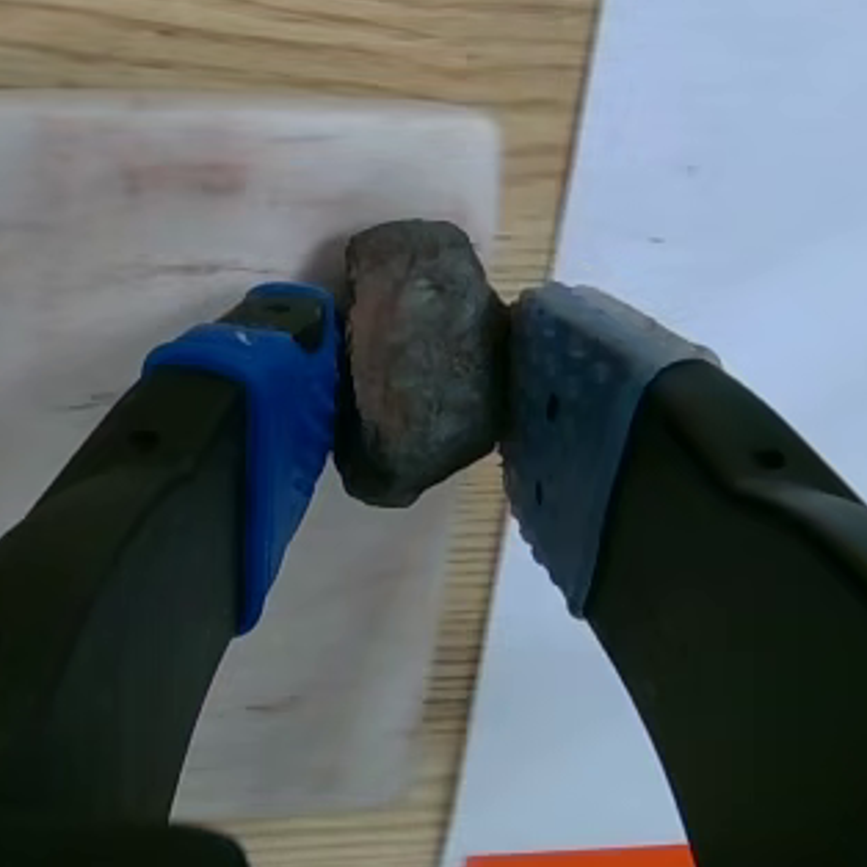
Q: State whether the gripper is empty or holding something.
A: The gripper is holding something between its two fingers.
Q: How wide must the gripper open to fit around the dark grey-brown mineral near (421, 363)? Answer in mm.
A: 21 mm
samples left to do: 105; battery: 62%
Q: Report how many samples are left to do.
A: There are 105 samples left to do.
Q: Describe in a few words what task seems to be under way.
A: Handling a rock sample over a pale plate
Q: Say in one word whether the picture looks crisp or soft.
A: Soft
